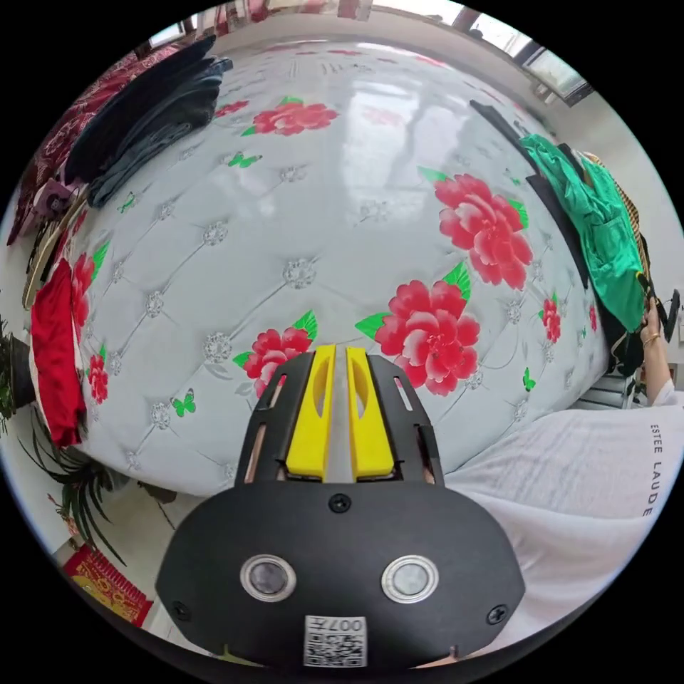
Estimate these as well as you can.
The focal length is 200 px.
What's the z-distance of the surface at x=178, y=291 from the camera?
7.0 inches
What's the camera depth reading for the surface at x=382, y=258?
7.9 inches
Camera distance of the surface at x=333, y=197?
7.7 inches
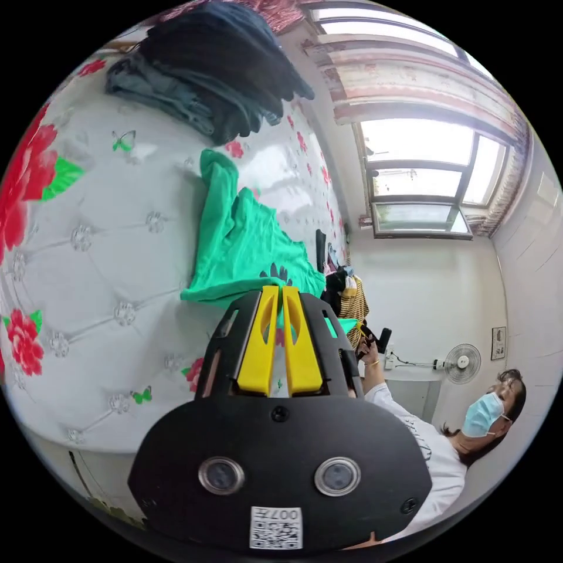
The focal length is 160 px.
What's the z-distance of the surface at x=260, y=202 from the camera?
17.7 inches
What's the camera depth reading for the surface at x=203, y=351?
11.1 inches
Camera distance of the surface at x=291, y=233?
25.1 inches
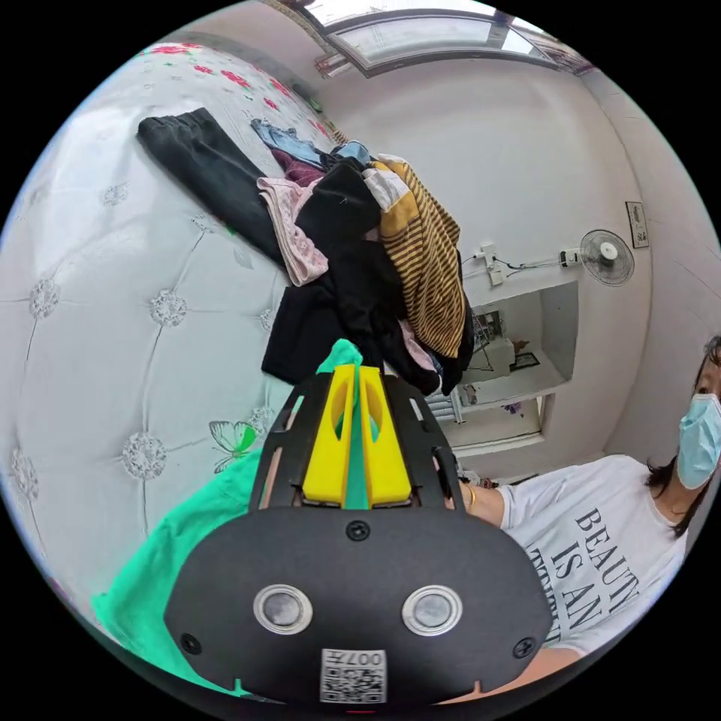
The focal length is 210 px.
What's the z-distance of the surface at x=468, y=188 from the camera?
44.3 inches
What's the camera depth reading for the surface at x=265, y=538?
1.6 inches
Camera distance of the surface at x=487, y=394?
105.4 inches
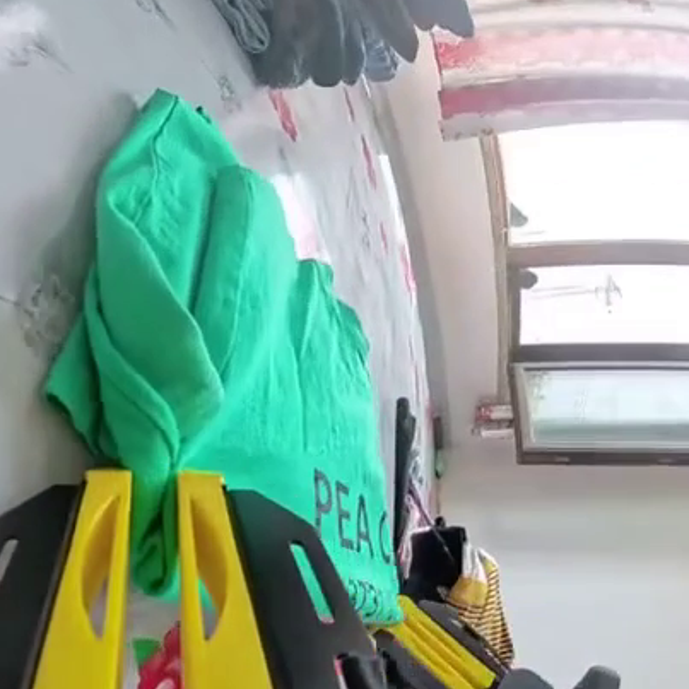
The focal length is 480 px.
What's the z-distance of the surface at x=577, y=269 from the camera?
94.4 inches
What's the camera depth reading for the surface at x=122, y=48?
8.7 inches
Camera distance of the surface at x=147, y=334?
6.0 inches
